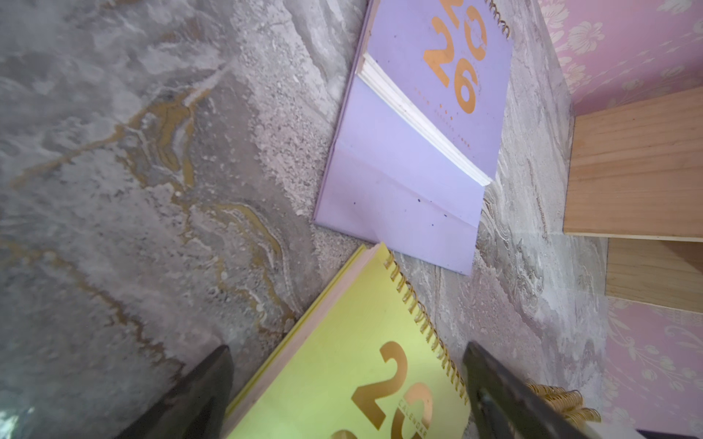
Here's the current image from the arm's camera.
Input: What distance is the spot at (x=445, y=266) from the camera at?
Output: I'd estimate 18.4cm.
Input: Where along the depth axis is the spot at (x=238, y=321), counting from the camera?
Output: Looks like 10.0cm.
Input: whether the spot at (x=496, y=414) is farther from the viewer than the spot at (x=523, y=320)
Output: No.
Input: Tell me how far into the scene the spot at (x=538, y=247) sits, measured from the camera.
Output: I'd say 31.3cm.
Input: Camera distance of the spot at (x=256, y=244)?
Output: Close to 10.4cm.
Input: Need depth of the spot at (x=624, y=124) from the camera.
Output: Approximately 36.8cm.
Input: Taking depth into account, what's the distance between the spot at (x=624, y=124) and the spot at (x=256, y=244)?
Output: That's roughly 54.2cm.
